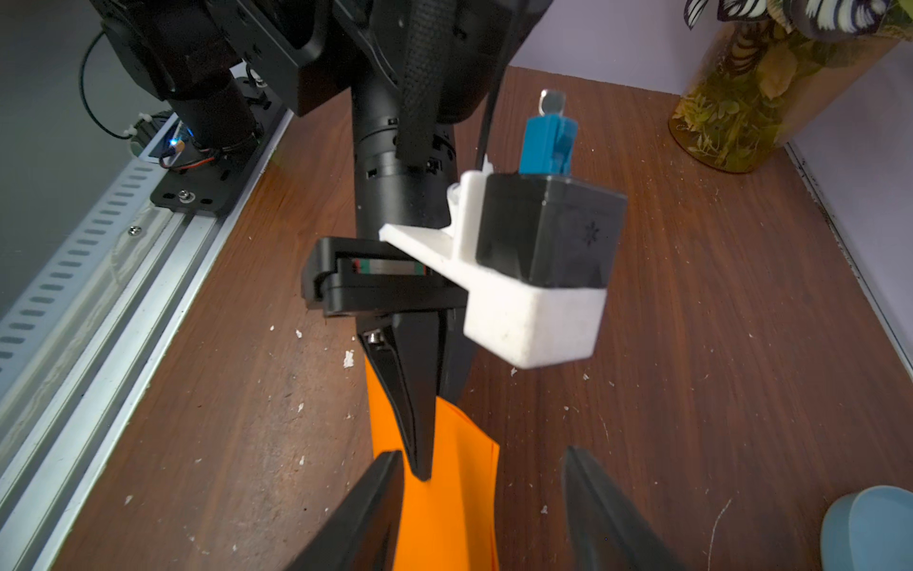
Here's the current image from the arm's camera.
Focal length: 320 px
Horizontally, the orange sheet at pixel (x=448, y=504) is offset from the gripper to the left.
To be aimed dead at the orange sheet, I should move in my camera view down.
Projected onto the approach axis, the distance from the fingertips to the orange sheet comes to 2.7 cm.
